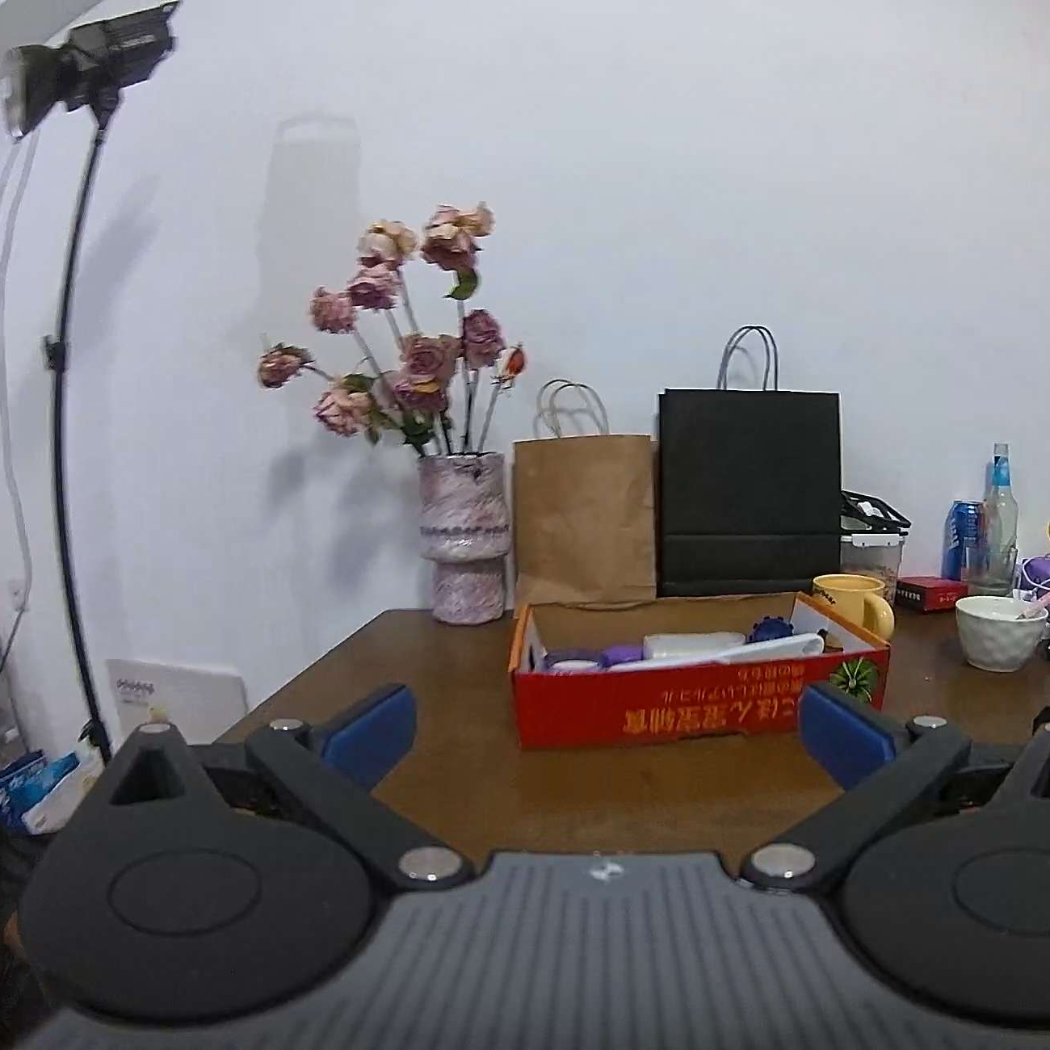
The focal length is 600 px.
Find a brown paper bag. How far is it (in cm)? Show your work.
Location: (584, 526)
Opposite edges: (514, 522), (655, 520)
Apparent size = √((655 − 514)² + (522 − 520)²) = 141 px
Actual size ≈ 21.2 cm
Depth = focal length × actual size ÷ apparent size = 600 × 21.2 ÷ 141 = 90.2 cm
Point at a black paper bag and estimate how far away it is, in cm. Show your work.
Location: (748, 493)
Opposite edges: (658, 492), (841, 492)
Apparent size = 841 − 658 = 183 px
Actual size ≈ 26.0 cm
Depth = focal length × actual size ÷ apparent size = 600 × 26.0 ÷ 183 = 85.2 cm
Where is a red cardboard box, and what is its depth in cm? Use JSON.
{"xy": [693, 707], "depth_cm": 47.8}
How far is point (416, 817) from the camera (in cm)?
36.9
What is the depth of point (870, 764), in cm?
10.2
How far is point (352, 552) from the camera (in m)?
0.954
